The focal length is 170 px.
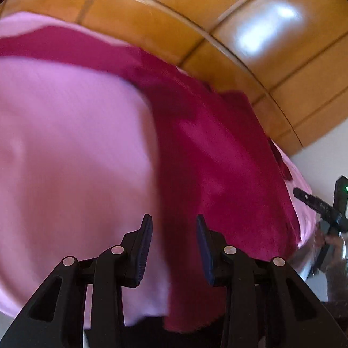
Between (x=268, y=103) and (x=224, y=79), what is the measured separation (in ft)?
0.885

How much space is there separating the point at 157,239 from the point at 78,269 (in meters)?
0.090

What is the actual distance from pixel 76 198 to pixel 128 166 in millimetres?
64

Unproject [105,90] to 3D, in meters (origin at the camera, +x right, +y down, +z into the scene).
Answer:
(-0.095, -0.116, 0.194)

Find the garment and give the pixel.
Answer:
[215, 166]

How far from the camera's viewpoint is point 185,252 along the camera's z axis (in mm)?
148

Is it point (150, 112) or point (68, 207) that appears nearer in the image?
point (68, 207)

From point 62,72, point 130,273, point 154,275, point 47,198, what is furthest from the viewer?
point 62,72

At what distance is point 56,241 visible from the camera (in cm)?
9.0

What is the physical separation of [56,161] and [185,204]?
134 mm

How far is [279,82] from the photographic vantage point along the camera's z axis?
0.552 m

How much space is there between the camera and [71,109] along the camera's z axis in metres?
0.149

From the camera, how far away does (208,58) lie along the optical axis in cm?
49.5

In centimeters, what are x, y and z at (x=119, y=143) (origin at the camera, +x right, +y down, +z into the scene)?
(-5.9, -3.3, 16.9)

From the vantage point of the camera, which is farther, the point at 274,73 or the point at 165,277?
the point at 274,73

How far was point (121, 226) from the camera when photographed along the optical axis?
130 mm

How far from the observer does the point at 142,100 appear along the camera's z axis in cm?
22.8

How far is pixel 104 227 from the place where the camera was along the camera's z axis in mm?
121
